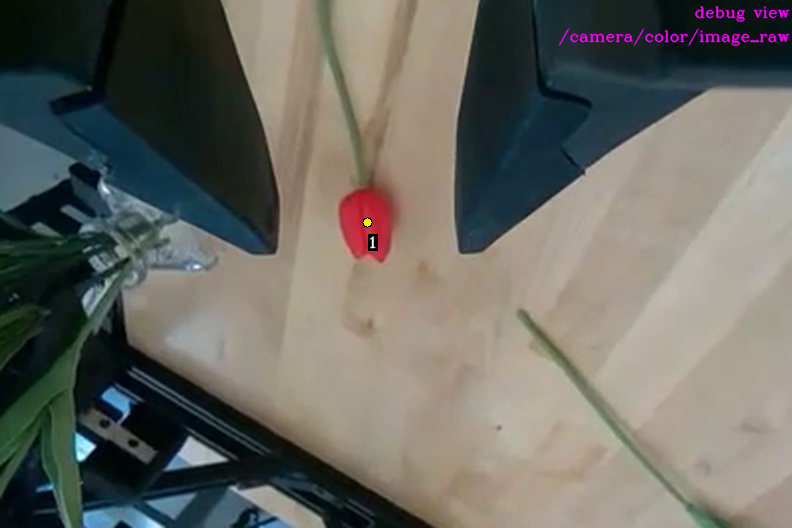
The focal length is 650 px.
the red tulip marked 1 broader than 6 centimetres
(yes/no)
no

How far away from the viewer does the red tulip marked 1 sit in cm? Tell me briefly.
I'd say 40.9 centimetres.

